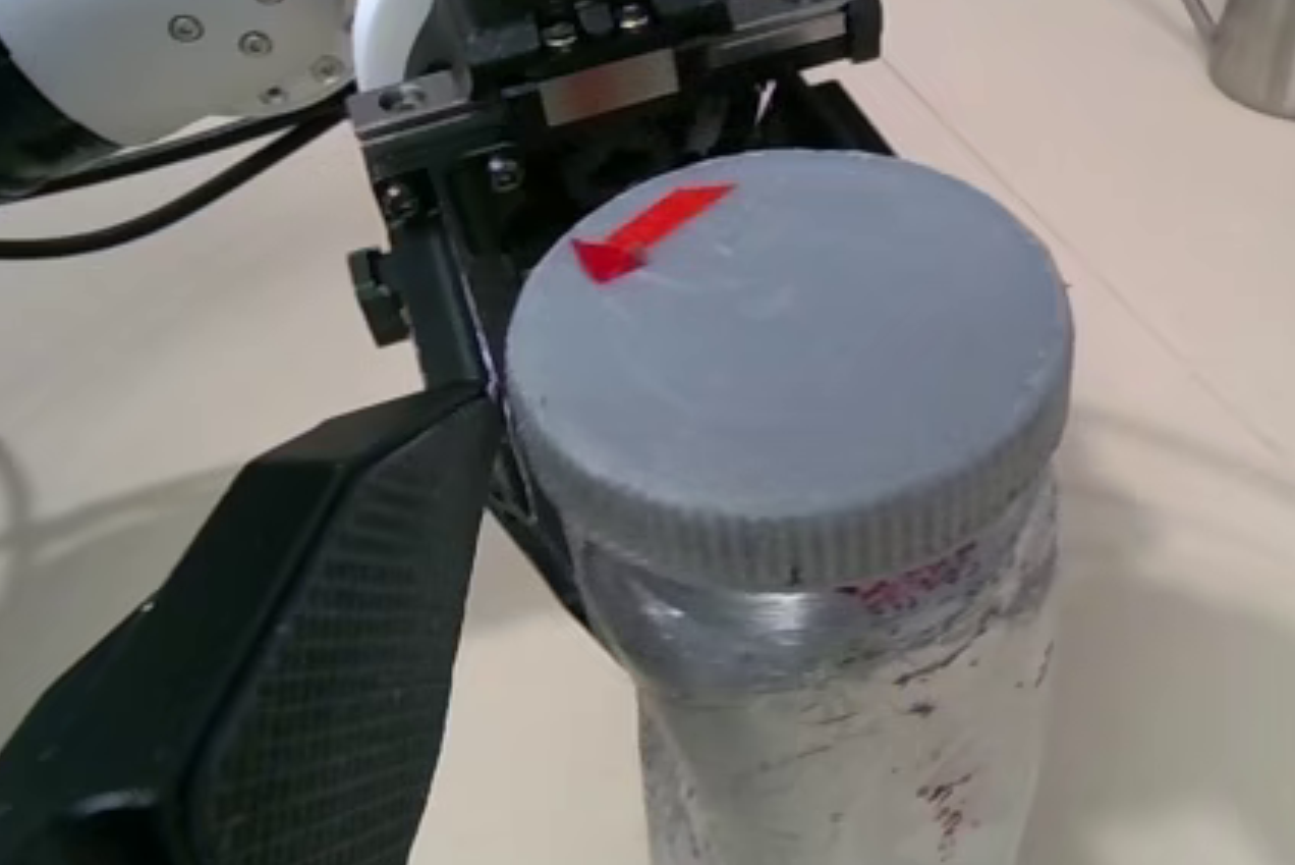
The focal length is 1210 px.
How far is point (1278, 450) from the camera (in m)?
0.378
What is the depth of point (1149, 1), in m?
0.618
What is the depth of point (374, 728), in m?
0.076
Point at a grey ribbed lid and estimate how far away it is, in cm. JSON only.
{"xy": [798, 353], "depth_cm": 9.7}
